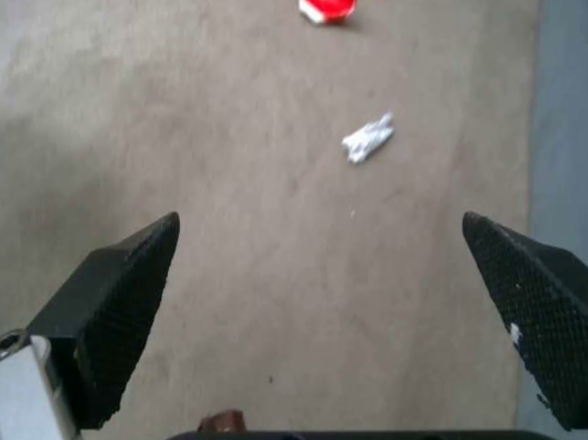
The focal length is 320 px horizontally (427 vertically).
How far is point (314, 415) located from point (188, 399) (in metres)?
0.12

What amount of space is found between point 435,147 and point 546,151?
0.471 ft

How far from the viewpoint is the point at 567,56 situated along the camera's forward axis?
1.541ft

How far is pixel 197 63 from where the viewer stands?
1.781 feet

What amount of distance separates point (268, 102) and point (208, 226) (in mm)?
203

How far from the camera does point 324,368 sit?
0.33 meters

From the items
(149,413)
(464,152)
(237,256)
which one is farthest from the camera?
(464,152)

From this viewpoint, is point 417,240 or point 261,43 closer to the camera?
point 417,240

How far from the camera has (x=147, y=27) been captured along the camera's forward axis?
58.2 centimetres

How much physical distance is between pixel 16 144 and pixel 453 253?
572 mm

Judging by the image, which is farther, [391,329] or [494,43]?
[494,43]

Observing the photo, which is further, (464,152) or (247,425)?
(464,152)

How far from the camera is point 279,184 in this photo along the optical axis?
1.413 ft

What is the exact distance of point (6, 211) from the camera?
1.205ft

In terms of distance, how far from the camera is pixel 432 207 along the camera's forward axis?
1.450 feet

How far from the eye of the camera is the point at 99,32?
56.0 cm

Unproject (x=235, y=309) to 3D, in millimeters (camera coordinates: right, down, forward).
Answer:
(-61, 71, 342)

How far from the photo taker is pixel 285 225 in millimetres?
400

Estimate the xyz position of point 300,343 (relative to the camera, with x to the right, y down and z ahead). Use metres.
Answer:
(0.007, 0.096, 0.337)

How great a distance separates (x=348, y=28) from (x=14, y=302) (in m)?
0.62

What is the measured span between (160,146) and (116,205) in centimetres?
8.8

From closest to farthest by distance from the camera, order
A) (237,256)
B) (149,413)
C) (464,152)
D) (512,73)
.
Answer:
1. (149,413)
2. (237,256)
3. (464,152)
4. (512,73)

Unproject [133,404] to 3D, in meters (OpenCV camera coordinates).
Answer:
(-0.146, 0.126, 0.292)
